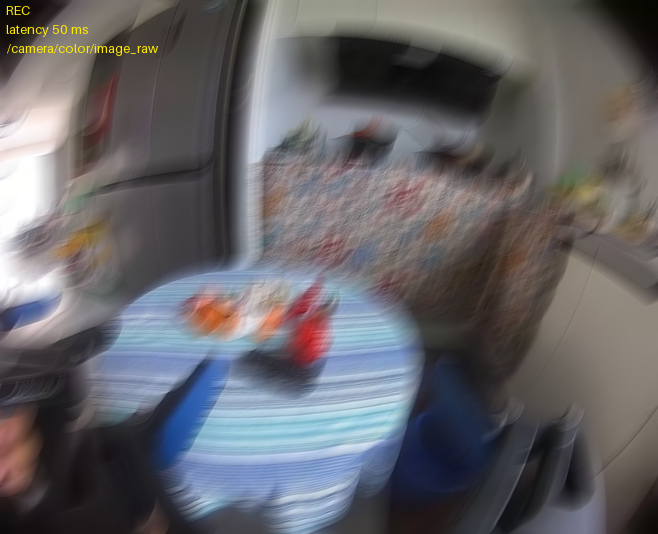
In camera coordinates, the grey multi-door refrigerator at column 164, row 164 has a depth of 835 millimeters.
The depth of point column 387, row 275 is 961 millimeters.
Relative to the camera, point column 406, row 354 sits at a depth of 448 millimeters.
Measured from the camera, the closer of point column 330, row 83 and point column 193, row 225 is point column 193, row 225.
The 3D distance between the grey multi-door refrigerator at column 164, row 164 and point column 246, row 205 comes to 449 millimeters.
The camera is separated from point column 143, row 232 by 994 millimeters.
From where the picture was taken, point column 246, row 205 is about 886 millimeters away.
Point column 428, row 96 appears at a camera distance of 1076 millimeters.
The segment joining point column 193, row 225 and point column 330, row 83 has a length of 1125 millimeters.
